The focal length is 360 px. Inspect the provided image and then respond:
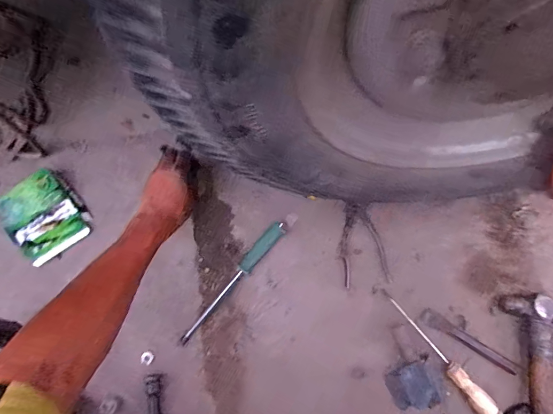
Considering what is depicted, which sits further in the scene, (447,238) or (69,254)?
(69,254)

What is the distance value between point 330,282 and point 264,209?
17.1 cm

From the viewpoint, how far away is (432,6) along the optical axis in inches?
9.21

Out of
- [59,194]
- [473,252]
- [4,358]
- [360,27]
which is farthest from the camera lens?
[59,194]

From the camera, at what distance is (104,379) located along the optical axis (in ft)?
1.96

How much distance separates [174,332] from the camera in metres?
0.62

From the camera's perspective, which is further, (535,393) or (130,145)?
(130,145)

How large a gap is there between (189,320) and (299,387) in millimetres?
211

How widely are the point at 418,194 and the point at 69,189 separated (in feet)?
1.93

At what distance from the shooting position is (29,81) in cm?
72.4

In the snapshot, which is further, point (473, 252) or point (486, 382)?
point (473, 252)

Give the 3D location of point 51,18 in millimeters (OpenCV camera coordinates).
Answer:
(-406, -344, 701)

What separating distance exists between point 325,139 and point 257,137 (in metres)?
0.07

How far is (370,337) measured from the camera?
0.58 metres

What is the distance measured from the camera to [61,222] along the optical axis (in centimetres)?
67.3

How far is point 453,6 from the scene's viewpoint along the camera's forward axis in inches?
9.10

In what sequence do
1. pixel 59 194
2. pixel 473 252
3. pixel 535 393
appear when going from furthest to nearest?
pixel 59 194
pixel 473 252
pixel 535 393

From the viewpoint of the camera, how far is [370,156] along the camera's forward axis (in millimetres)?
357

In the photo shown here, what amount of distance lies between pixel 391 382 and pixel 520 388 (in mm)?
196

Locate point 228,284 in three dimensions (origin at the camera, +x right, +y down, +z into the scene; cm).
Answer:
(-7.8, 13.2, 62.3)

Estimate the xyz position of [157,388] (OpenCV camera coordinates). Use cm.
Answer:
(-18.5, 28.5, 58.9)

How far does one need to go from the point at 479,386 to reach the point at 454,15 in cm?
54.0

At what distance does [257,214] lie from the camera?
0.65 metres
